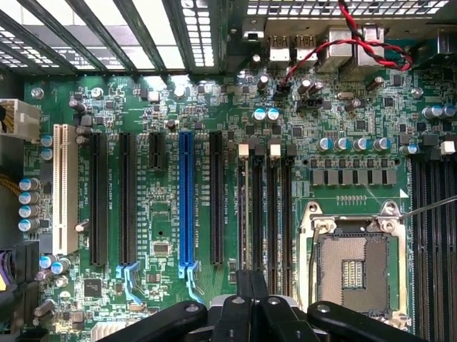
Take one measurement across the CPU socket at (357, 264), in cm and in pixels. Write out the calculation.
Physical size ≈ 7.7 cm
Edges: (298, 265), (405, 264)
Apparent size = √((405 − 298)² + (265 − 264)²) = 107 px
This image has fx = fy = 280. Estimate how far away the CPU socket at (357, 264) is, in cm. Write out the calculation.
Depth = focal length × physical size ÷ apparent size = 280 × 7.7 ÷ 107 = 20.1 cm
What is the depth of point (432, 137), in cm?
19.5
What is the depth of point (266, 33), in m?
0.179
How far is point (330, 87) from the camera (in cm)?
20.0
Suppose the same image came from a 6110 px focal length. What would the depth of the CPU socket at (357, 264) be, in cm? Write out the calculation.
Depth = focal length × physical size ÷ apparent size = 6110 × 7.7 ÷ 107 = 439.7 cm
